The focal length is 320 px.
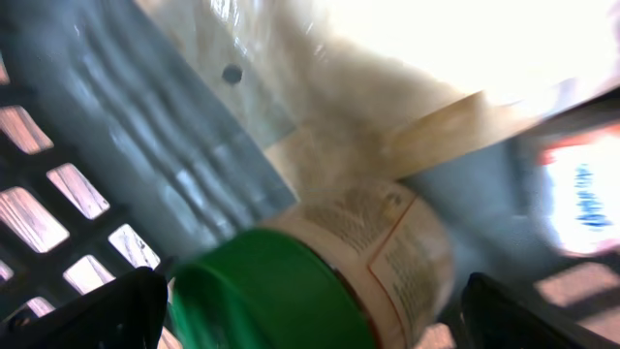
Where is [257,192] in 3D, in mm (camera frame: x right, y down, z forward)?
(-27, 8, 158)

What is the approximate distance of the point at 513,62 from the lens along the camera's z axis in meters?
0.09

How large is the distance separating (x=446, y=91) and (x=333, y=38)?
38mm

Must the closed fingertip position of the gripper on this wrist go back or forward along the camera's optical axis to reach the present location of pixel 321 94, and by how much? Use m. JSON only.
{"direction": "forward", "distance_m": 0.020}

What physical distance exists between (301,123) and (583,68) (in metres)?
0.10

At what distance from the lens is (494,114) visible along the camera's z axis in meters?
0.10

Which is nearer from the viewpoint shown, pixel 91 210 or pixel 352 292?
pixel 352 292

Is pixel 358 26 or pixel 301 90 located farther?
pixel 301 90

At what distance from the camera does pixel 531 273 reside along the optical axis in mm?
149

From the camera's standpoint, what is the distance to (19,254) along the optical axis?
4.29 inches

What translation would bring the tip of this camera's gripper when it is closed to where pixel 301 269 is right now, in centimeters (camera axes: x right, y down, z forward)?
(-0.2, -1.0, -1.6)

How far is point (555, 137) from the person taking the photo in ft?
0.39

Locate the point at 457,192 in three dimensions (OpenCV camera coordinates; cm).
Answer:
(7.0, 0.8, 15.0)

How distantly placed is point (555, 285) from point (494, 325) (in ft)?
0.29

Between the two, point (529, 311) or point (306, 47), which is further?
point (306, 47)

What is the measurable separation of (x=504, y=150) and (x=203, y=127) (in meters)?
0.14

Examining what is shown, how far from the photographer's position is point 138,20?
0.13 meters

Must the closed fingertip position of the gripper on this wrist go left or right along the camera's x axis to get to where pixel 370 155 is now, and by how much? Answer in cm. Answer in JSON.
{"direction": "right", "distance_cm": 2.5}

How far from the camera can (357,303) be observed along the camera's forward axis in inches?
3.06

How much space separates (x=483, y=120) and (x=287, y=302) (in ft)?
0.27

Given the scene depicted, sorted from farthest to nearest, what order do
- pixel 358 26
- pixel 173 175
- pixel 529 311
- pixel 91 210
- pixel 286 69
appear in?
1. pixel 173 175
2. pixel 91 210
3. pixel 286 69
4. pixel 358 26
5. pixel 529 311

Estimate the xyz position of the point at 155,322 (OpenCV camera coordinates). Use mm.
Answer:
(-48, 45, 95)

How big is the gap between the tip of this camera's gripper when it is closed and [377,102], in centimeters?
6.4

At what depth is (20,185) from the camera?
0.12m

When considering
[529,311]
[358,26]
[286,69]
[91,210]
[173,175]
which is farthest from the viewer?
[173,175]

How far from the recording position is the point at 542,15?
81mm
